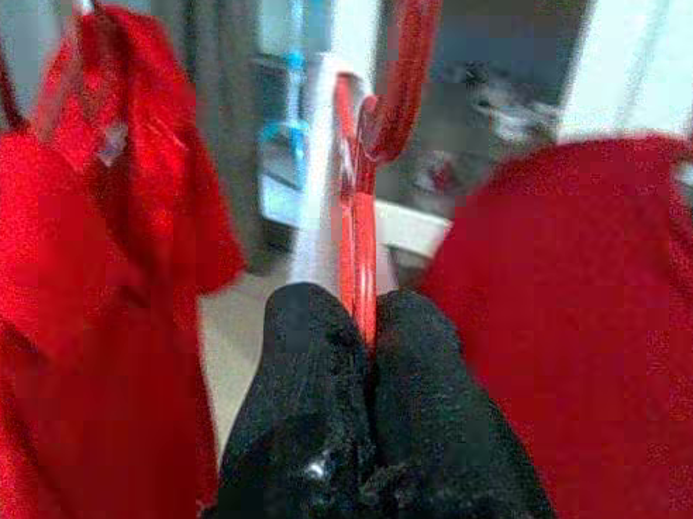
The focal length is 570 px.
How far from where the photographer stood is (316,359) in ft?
0.23

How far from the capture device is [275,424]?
62 millimetres

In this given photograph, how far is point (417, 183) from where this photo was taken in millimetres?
880

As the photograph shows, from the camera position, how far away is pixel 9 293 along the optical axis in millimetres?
233

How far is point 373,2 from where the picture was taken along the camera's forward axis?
0.72 m

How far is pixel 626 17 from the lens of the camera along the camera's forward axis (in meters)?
0.60

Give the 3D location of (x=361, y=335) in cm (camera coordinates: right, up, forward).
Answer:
(0.2, -1.1, 8.4)

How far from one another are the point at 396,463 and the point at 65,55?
12.66 inches

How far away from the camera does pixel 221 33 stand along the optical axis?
110.5 centimetres

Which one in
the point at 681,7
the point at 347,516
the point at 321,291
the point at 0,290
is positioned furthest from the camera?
the point at 681,7

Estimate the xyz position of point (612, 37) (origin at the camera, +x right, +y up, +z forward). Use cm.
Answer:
(27.9, 23.4, 61.7)

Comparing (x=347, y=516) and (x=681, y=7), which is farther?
(x=681, y=7)

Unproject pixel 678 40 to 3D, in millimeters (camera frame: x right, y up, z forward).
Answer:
(338, 224, 603)

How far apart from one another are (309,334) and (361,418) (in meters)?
0.01

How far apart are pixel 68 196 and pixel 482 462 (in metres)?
0.25

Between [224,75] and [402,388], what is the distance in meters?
1.17

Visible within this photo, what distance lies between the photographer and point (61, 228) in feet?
0.84

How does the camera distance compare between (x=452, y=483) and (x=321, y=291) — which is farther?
(x=321, y=291)

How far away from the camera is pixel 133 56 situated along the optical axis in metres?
0.32

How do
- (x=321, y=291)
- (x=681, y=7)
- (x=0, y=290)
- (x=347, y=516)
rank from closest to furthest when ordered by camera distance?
(x=347, y=516) < (x=321, y=291) < (x=0, y=290) < (x=681, y=7)

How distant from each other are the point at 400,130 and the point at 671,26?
2.093ft

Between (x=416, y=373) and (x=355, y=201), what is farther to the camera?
(x=355, y=201)

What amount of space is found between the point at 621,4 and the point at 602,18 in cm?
2.1
